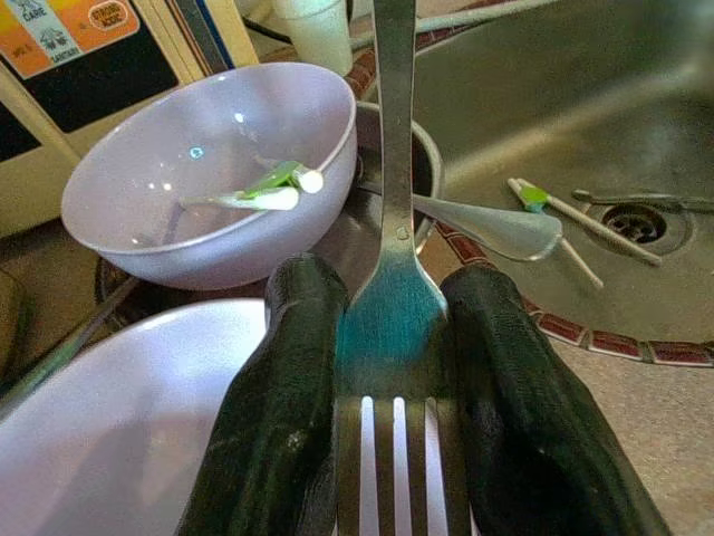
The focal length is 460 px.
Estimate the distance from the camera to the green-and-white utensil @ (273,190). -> 0.151m.
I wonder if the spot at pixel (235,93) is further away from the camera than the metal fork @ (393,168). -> Yes.
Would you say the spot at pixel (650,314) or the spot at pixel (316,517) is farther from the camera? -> The spot at pixel (650,314).
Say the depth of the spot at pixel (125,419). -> 0.157m.
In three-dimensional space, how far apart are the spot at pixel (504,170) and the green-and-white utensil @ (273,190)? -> 0.371m.
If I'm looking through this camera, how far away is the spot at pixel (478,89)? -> 0.420m.
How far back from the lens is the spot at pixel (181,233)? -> 0.219m.
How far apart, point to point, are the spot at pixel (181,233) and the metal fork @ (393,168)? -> 0.155m.
